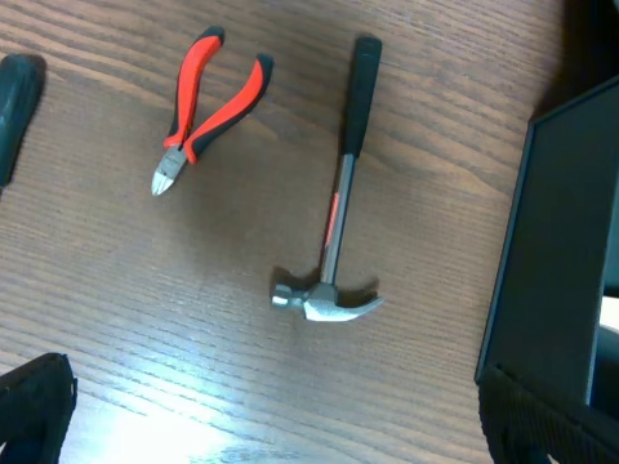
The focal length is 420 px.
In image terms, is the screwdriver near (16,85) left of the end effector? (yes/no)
Yes.
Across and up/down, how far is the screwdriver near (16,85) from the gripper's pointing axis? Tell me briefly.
Shift 14.8 cm left and 4.3 cm up.
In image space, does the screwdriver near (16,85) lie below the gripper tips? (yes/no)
No.
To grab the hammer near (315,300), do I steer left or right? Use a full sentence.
The lateral correction needed for the hammer near (315,300) is to the right.
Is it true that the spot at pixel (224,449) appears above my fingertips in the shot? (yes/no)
No.
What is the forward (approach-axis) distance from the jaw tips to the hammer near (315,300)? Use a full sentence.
The axial distance from the jaws to the hammer near (315,300) is 13.2 cm.
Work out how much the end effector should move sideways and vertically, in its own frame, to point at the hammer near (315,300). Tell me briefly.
Go 2.2 cm right and 7.2 cm down.
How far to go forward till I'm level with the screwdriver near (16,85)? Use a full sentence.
Along the tool axis, the screwdriver near (16,85) sits beyond the tool tip by 17.5 cm.
